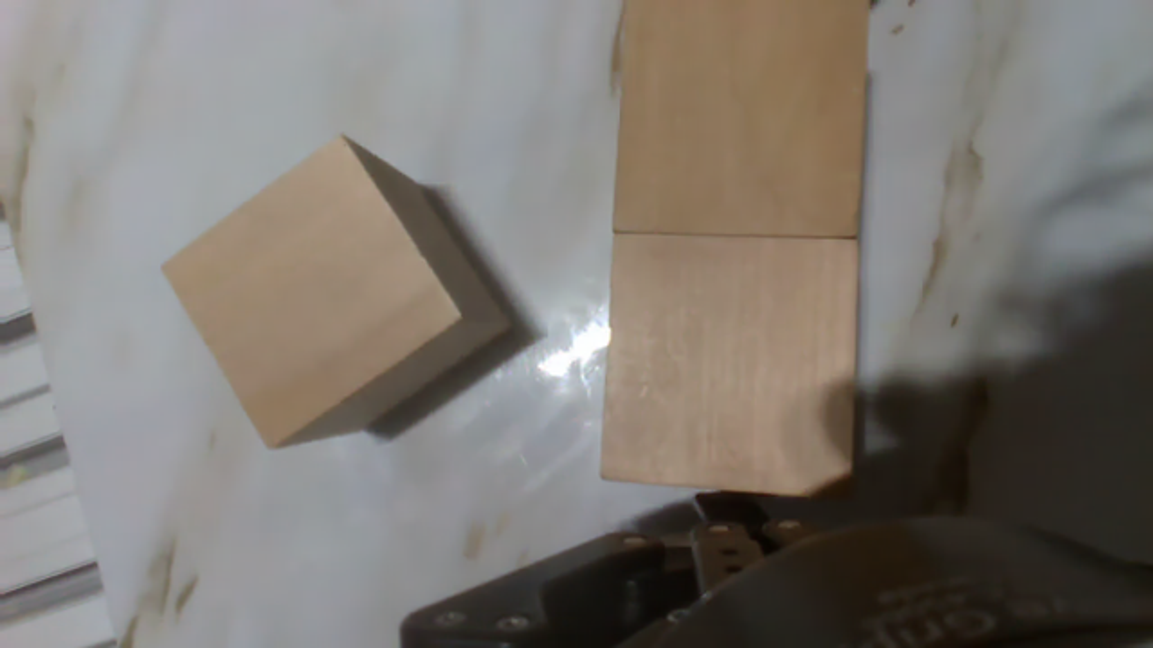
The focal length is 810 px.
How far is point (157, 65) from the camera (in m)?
0.284
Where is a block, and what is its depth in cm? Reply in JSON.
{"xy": [743, 69], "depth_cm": 19.5}
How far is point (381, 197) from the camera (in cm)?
20.8
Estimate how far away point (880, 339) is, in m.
0.243
